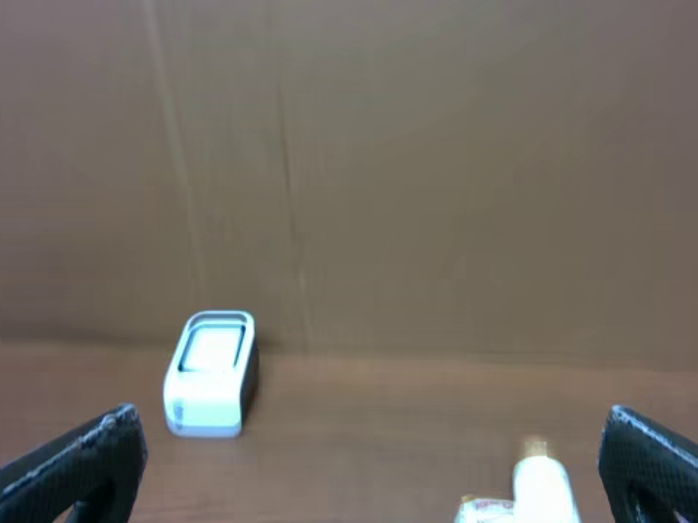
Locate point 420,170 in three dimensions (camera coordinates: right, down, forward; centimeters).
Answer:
(8.5, -10.6, 55.0)

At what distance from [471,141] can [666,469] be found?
0.49 metres

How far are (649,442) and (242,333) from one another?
54.1 cm

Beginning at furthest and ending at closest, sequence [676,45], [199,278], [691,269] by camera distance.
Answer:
[199,278]
[691,269]
[676,45]

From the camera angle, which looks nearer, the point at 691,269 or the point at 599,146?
the point at 599,146

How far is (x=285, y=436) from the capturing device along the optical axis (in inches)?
21.20

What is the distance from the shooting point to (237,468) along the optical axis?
504 millimetres

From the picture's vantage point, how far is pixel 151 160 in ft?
1.98

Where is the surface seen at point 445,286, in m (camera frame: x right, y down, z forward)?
(0.126, 0.033, 0.610)

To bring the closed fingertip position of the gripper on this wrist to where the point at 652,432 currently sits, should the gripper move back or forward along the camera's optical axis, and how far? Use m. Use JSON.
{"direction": "back", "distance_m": 0.018}

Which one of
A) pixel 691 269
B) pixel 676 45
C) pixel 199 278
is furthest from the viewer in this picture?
pixel 199 278

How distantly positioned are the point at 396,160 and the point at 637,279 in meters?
0.33

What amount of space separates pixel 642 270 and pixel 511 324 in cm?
17.0

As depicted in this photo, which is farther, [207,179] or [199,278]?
[199,278]

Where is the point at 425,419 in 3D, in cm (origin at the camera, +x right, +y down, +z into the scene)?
(9.0, 18.4, 54.7)

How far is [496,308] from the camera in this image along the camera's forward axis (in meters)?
0.61

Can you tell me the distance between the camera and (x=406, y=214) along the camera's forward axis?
1.892ft

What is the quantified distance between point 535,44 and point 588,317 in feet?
1.12

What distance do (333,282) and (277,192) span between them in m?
0.14

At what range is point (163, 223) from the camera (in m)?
0.64

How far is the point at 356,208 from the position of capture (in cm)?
58.5

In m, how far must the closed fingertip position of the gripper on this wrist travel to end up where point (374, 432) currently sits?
0.47

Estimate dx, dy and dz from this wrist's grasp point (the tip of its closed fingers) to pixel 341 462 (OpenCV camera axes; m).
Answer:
(-0.012, 0.178, 0.404)

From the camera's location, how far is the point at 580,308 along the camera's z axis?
59.1 cm

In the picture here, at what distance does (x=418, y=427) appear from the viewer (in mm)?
534

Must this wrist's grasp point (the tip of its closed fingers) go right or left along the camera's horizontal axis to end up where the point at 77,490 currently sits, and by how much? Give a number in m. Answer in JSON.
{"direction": "left", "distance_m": 0.047}
